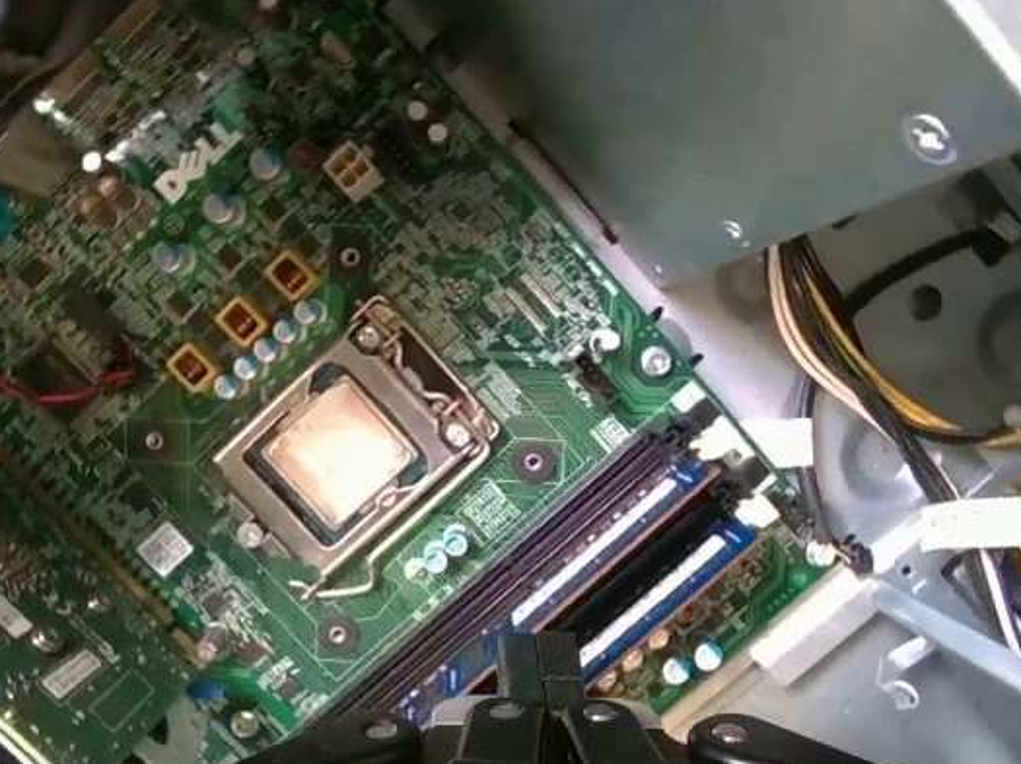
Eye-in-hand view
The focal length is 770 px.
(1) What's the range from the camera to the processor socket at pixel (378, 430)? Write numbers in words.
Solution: twenty-one centimetres
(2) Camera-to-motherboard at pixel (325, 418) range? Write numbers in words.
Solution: twenty-one centimetres
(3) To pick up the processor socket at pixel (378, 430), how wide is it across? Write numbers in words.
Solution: seven centimetres
